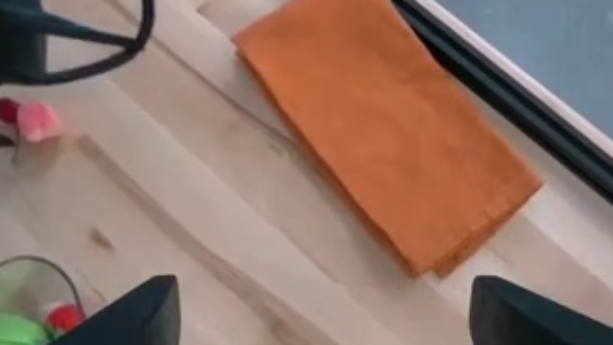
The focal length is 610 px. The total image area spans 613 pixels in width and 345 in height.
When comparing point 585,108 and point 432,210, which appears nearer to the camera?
point 432,210

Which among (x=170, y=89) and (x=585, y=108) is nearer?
(x=170, y=89)

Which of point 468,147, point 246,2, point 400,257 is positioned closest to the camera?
point 400,257

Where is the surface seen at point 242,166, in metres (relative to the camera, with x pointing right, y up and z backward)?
(-0.049, 0.004, -0.463)

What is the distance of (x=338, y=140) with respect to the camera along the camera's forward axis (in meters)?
0.46

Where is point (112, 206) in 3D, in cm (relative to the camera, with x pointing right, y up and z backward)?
(-14.3, -2.5, -44.8)

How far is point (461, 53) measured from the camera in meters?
0.48

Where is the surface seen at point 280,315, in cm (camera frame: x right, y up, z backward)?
(-1.9, -10.2, -43.2)

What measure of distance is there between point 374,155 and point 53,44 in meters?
0.27

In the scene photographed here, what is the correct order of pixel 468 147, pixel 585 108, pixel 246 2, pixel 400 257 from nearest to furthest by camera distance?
pixel 400 257
pixel 468 147
pixel 246 2
pixel 585 108

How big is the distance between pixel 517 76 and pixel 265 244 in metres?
0.24

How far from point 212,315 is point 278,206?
0.09 meters

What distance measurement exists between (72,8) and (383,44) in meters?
0.25

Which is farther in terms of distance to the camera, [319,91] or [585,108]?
[585,108]

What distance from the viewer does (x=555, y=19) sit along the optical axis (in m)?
1.52

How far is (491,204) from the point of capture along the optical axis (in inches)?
17.66

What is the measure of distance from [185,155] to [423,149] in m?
0.18

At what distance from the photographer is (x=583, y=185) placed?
474 mm

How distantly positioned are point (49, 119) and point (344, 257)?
9.34 inches

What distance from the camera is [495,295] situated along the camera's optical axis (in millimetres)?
99

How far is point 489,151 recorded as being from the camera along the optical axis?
462 mm

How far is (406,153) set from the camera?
0.46 metres

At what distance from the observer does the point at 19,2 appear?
12.36 inches
